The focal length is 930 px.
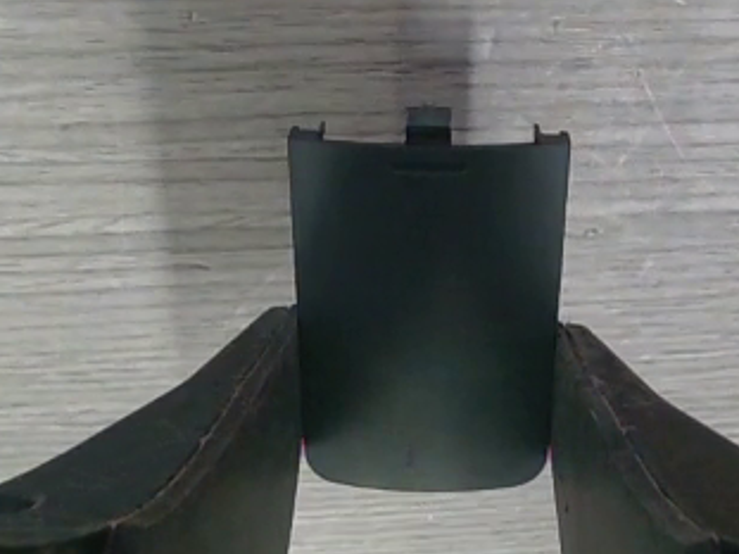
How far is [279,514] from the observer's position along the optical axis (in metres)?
0.129

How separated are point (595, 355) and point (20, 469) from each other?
121 millimetres

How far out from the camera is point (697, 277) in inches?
6.83

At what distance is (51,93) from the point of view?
0.512ft

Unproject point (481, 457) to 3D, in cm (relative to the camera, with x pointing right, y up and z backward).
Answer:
(1.7, -2.7, -14.0)

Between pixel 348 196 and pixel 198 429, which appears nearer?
pixel 198 429

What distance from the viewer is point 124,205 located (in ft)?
0.541

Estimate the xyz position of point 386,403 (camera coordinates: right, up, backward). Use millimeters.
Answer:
(3, -18, -138)

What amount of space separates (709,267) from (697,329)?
0.013 m

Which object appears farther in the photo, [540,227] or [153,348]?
[153,348]

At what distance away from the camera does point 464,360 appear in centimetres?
13.3

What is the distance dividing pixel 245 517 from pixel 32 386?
88mm

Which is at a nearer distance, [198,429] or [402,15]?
[198,429]

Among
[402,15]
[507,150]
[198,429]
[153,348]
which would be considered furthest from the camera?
[153,348]

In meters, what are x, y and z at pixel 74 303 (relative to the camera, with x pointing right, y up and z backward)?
(-0.053, -0.004, -0.173)

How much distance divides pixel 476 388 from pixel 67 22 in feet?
0.285

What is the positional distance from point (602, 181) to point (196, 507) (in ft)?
0.344

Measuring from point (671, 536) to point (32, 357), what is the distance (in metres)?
0.137

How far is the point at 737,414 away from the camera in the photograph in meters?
0.188

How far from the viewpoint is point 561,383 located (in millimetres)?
130

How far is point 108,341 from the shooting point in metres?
0.177

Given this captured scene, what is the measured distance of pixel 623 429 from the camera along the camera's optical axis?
0.096 metres

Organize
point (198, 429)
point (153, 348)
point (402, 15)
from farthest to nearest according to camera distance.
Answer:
1. point (153, 348)
2. point (402, 15)
3. point (198, 429)
